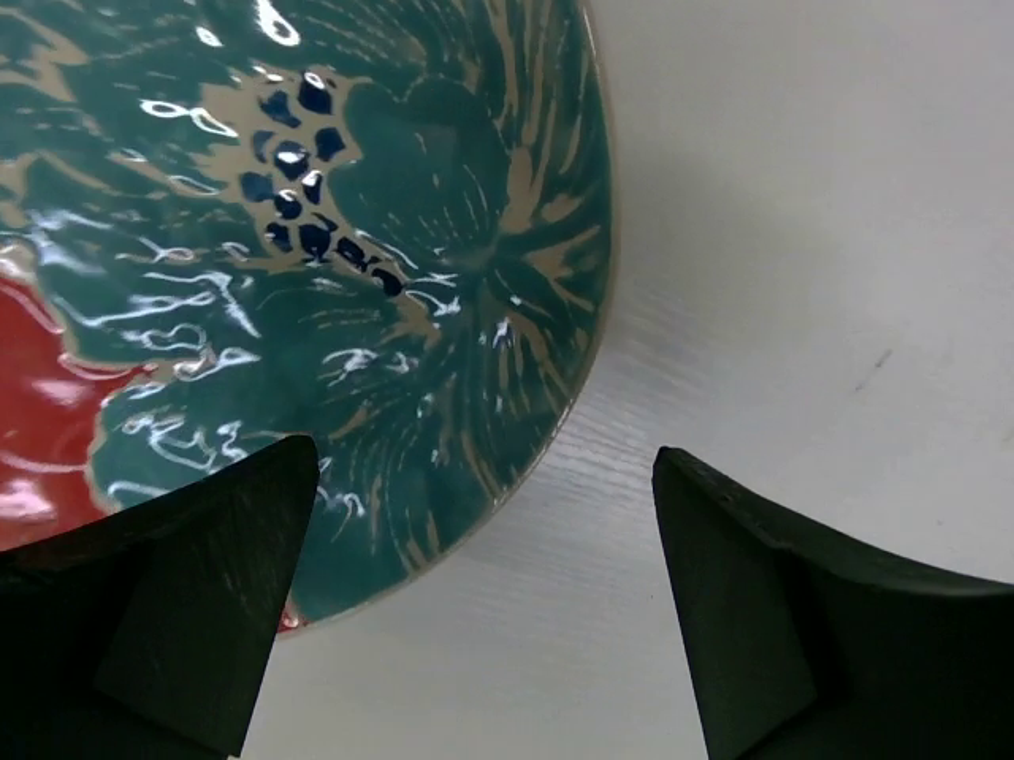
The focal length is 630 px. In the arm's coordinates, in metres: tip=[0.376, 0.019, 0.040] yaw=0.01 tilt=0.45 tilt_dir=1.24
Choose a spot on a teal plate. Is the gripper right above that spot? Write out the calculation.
Teal plate: pixel (319, 217)
Spot straight below the gripper: (481, 455)
Offset right in the image ≈ -0.031 m
Offset up in the image ≈ 0.055 m
Image right, in the arm's axes = (cos(yaw), sin(yaw)) = (cos(0.01), sin(0.01)) = (1.000, 0.010)
Image up, in the arm's axes = (-sin(yaw), cos(yaw)) = (-0.010, 1.000)
Move = offset right × image right + offset up × image up = -0.031 × (1.000, 0.010) + 0.055 × (-0.010, 1.000) = (-0.032, 0.055) m
Goal = tip + move = (0.376, 0.019) + (-0.032, 0.055) = (0.344, 0.074) m
Distance to move = √((-0.032)² + 0.055²) = 0.064 m
Lined up (within 0.02 m)? 0.064 ≥ 0.02, so no
